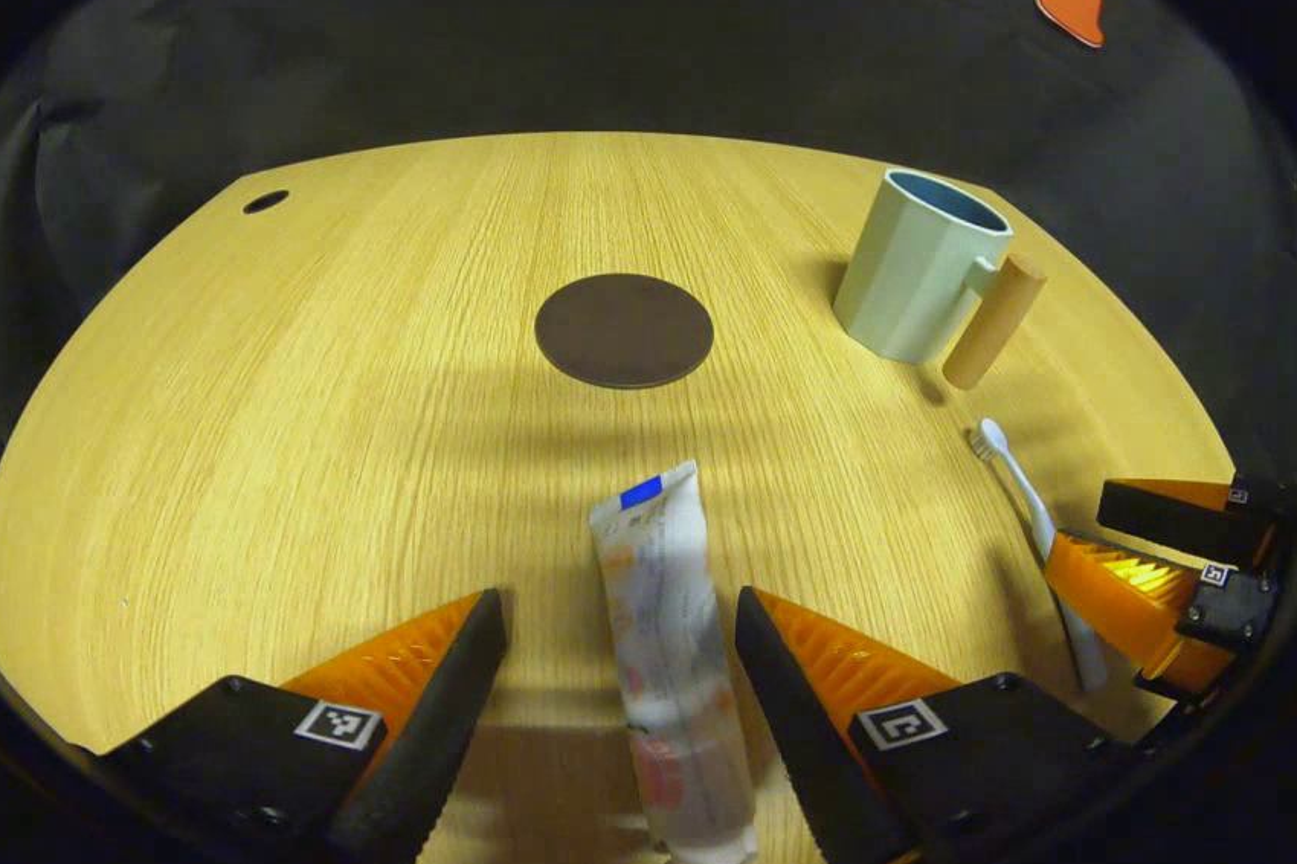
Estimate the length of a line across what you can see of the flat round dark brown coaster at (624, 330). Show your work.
Physical size: about 9.6 cm
Edge pixels: (534, 332), (714, 332)
Apparent size = 714 - 534 = 180 px
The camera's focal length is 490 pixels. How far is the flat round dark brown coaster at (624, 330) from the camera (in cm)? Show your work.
Distance from the camera = focal length * physical size / apparent size = 490 * 9.6 / 180 = 26.1 cm
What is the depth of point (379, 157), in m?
0.423
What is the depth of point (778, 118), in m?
0.456
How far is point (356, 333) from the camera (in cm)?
24.6
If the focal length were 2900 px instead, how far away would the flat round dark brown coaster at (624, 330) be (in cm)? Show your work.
Distance from the camera = focal length * physical size / apparent size = 2900 * 9.6 / 180 = 154.7 cm
